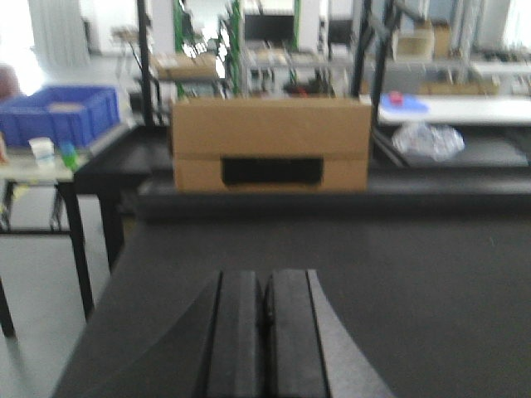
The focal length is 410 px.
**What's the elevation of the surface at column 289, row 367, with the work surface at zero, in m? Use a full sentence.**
The surface at column 289, row 367 is 0.440 m above the work surface.

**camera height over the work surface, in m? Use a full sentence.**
The camera is 0.498 m above the work surface.

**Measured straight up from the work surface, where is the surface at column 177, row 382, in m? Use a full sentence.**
The surface at column 177, row 382 is 0.442 m above the work surface.

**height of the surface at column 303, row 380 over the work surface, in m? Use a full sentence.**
Relative to the work surface, the height of the surface at column 303, row 380 is 0.440 m.

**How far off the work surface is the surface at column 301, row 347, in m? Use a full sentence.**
Relative to the work surface, the height of the surface at column 301, row 347 is 0.439 m.

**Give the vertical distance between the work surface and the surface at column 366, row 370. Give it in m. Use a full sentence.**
The surface at column 366, row 370 is 0.439 m above the work surface.

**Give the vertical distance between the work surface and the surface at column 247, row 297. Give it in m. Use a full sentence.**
Relative to the work surface, the height of the surface at column 247, row 297 is 0.438 m.

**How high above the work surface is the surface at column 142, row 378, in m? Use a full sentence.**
Relative to the work surface, the height of the surface at column 142, row 378 is 0.442 m.

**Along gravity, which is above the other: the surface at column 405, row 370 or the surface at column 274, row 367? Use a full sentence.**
Of the surface at column 405, row 370 and the surface at column 274, row 367, the surface at column 274, row 367 is higher.

